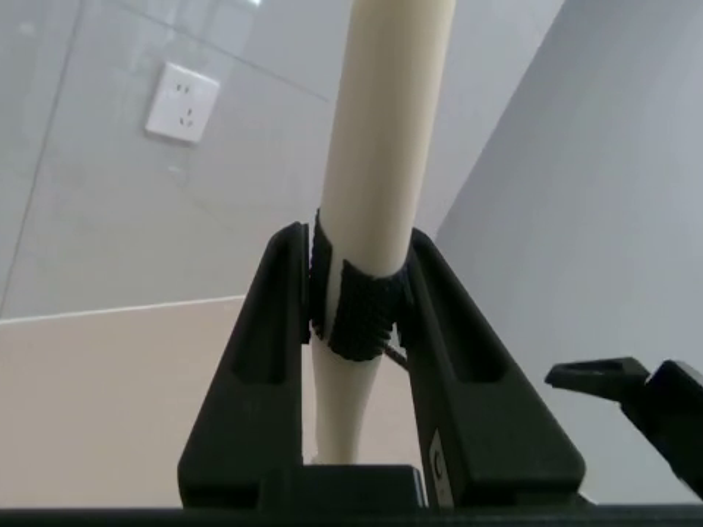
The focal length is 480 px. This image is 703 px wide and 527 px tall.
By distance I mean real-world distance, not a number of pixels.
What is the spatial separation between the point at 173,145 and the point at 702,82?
1005 millimetres

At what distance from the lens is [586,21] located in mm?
1098

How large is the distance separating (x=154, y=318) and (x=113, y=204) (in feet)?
0.662

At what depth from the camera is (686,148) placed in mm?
988

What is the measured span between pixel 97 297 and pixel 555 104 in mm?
1036

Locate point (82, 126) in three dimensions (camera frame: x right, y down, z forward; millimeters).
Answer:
(-295, -151, 504)

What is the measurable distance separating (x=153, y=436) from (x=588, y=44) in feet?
3.798

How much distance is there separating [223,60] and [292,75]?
5.51 inches

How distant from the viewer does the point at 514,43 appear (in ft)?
3.435

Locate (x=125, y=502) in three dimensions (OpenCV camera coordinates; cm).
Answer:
(-21.2, 22.4, 42.7)

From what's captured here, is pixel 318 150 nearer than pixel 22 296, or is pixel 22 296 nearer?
pixel 22 296

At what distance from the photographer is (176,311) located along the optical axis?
2.481 feet

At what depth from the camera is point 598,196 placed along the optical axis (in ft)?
3.548

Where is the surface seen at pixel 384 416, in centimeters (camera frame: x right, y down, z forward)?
(5.3, 25.6, 80.1)

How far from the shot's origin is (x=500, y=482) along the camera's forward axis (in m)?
0.062

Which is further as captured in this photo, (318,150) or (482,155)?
(482,155)

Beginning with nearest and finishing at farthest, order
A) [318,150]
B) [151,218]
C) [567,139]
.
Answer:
[151,218] < [318,150] < [567,139]

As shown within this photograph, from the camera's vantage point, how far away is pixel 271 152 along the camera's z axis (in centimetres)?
78.1

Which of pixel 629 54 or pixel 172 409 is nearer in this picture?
pixel 172 409

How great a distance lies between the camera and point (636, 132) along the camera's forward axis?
3.417 ft

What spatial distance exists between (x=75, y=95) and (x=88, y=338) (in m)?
0.298

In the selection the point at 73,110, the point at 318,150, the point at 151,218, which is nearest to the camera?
the point at 73,110

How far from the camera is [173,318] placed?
0.734 metres
